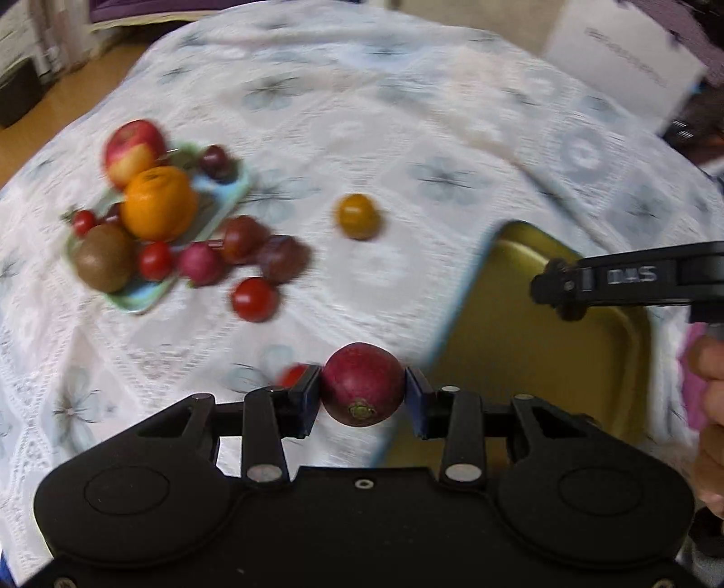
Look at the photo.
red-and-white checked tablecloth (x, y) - Can't see any red-and-white checked tablecloth
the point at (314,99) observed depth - 36.8 cm
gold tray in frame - Yes
